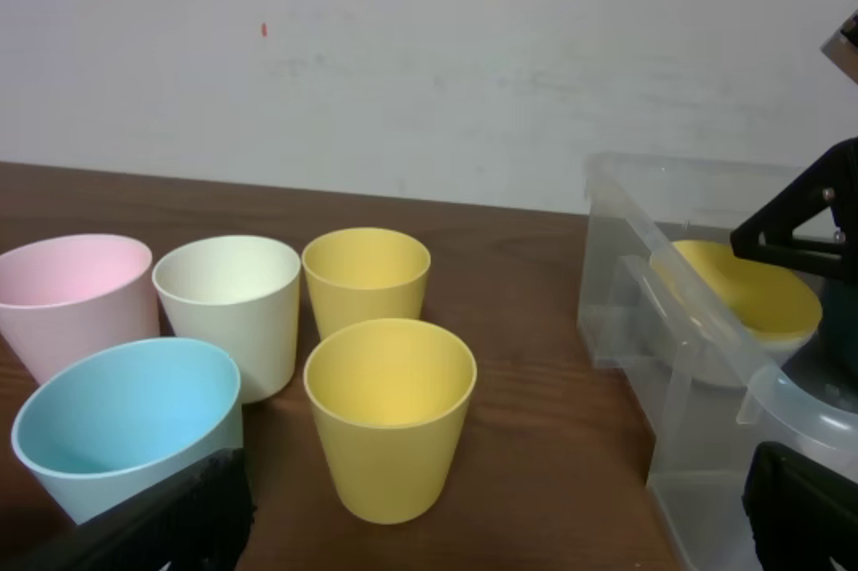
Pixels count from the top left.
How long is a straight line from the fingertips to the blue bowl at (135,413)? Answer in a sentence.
The blue bowl at (135,413) is located 21.8 cm from the end effector's fingertips.

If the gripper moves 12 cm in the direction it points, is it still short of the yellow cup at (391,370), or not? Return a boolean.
true

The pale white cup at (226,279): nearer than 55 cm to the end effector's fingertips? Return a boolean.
true

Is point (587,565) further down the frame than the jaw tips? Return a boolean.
True.

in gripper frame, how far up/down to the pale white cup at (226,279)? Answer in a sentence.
The up/down offset of the pale white cup at (226,279) from the tool axis, in gripper coordinates, is 6.5 cm down.

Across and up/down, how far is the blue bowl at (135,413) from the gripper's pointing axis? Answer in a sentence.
Aligning the claw with the blue bowl at (135,413) in the end effector's frame takes 16.3 cm to the left and 8.5 cm down.

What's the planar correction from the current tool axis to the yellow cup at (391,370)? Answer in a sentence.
The in-plane displacement from the gripper axis to the yellow cup at (391,370) amounts to 5.0 cm to the left and 8.6 cm down.

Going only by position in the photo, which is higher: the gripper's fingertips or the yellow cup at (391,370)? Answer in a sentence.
The yellow cup at (391,370) is higher in the photo.

